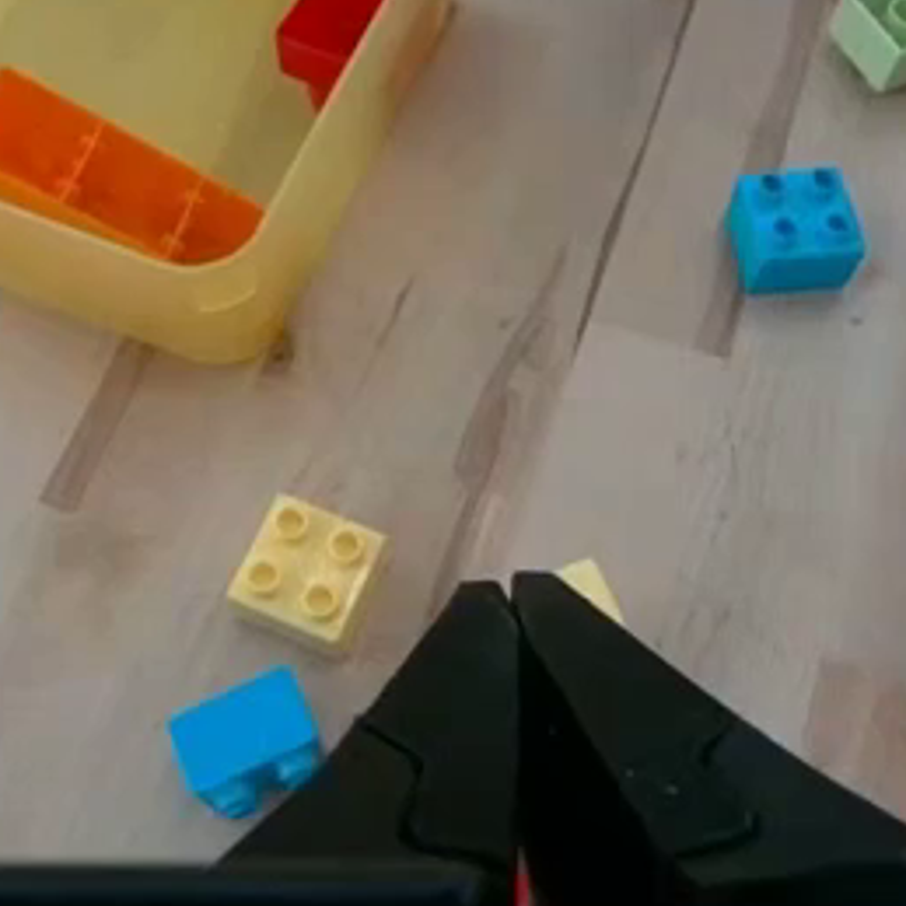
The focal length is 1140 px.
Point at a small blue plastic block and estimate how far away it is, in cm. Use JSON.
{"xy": [243, 739], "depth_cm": 26.4}
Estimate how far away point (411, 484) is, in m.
0.33
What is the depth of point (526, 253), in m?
0.36
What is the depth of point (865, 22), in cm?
37.2
